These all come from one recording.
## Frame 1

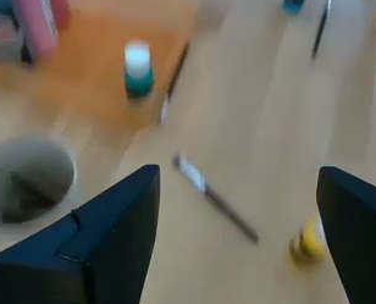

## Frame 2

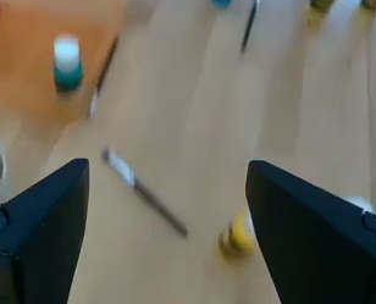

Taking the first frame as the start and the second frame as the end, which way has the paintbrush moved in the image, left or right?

left

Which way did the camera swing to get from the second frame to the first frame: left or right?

left

